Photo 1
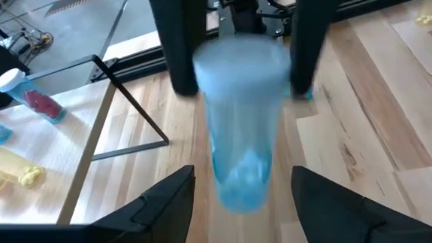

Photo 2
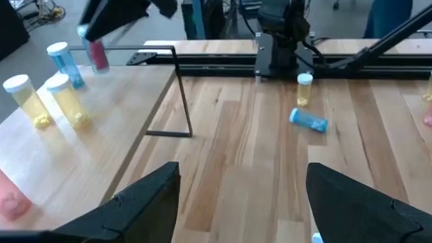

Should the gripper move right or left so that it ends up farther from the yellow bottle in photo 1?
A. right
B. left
A. right
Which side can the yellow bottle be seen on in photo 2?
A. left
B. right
A. left
